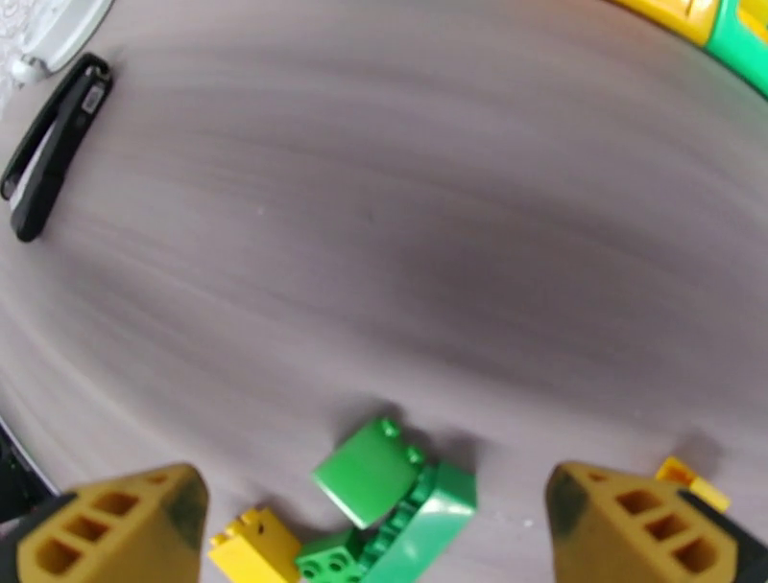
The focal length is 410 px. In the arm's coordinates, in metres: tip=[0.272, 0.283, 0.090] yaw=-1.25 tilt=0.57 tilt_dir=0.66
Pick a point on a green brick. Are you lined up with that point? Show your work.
Green brick: pixel (366, 477)
Going straight down, the gripper lands at: (425, 416)
Offset right in the picture ~ -0.019 m
Offset up in the picture ~ -0.019 m
Picture right, in the arm's axes = (cos(yaw), sin(yaw)) = (cos(-1.25), sin(-1.25)) = (0.315, -0.949)
Picture up, in the arm's axes = (-sin(yaw), cos(yaw)) = (0.949, 0.315)
Move = offset right * picture right + offset up * picture up = -0.019 * (0.315, -0.949) + (-0.019) * (0.949, 0.315) = (-0.024, 0.012) m
Goal = tip + move = (0.272, 0.283) + (-0.024, 0.012) = (0.248, 0.295) m
Length of the move = sqrt((-0.024)**2 + 0.012**2) = 0.027 m
Lined up (within 0.02 m)? 0.027 >= 0.02, so no
